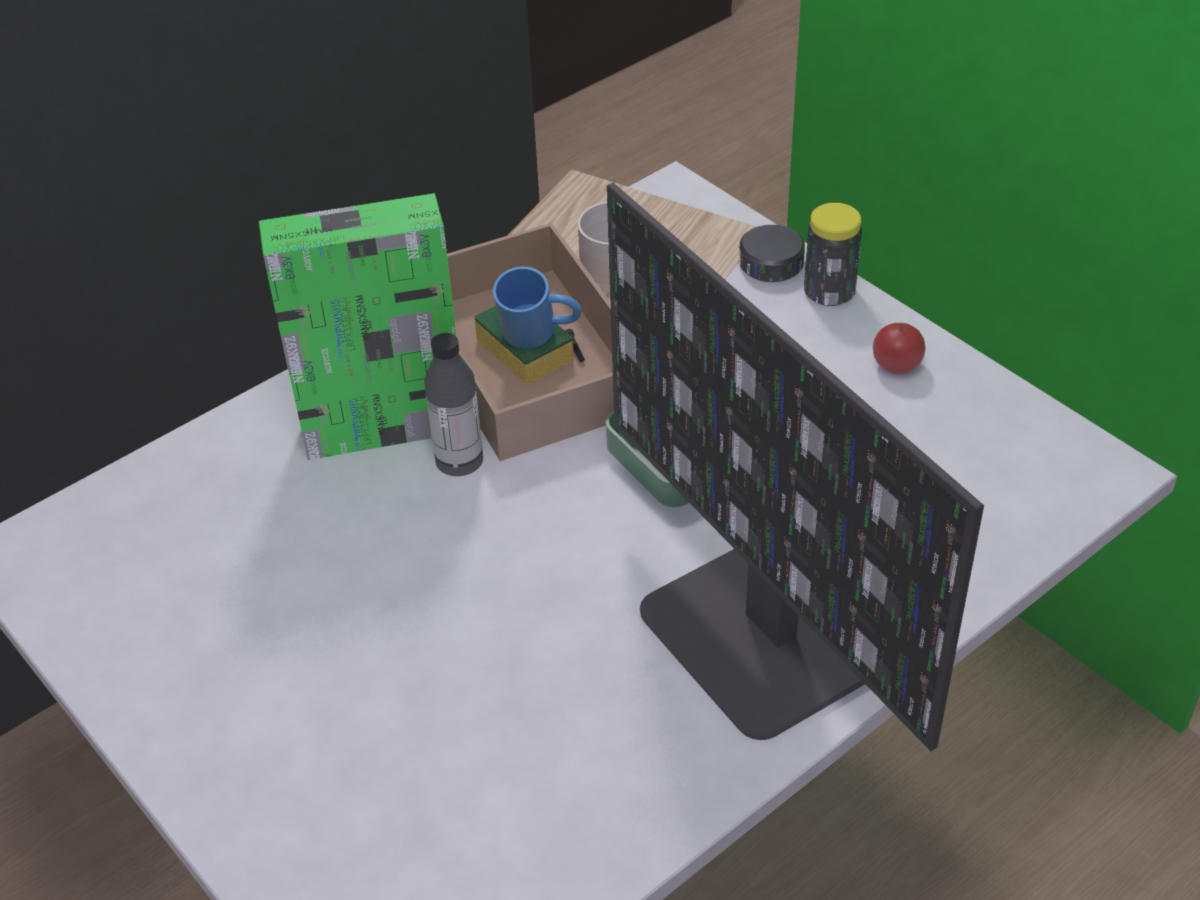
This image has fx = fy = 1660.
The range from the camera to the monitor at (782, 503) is 1.55 metres.
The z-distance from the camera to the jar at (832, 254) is 2.05 metres.
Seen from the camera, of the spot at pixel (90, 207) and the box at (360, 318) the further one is the spot at pixel (90, 207).
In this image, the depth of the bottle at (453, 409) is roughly 1.84 metres.
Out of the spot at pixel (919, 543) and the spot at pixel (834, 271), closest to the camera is the spot at pixel (919, 543).
